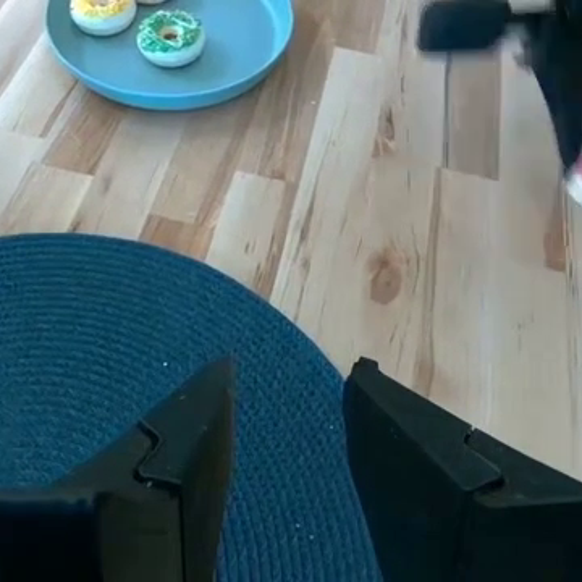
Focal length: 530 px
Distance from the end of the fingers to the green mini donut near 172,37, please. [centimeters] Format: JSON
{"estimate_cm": 36.3}
